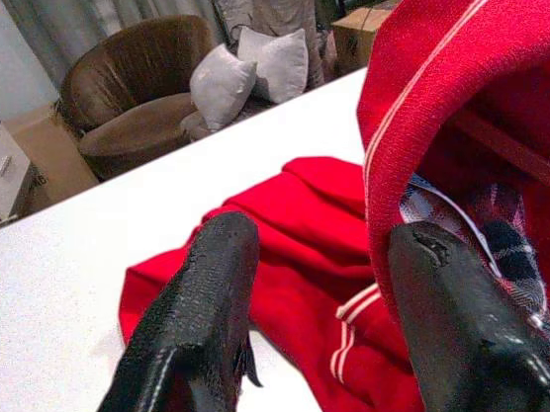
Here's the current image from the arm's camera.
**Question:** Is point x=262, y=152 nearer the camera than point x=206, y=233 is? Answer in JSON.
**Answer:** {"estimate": false}

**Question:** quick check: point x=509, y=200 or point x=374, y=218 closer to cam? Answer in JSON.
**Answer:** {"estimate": "point x=374, y=218"}

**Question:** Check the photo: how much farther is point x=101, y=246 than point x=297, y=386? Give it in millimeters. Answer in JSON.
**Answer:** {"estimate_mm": 195}

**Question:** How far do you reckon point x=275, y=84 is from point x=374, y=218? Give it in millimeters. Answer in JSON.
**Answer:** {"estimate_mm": 1180}

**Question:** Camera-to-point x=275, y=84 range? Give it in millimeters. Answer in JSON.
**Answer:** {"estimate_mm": 1226}

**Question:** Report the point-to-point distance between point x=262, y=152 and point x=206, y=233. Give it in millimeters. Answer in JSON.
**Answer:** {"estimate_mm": 430}

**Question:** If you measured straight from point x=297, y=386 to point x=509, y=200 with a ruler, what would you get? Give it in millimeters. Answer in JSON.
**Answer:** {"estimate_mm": 176}

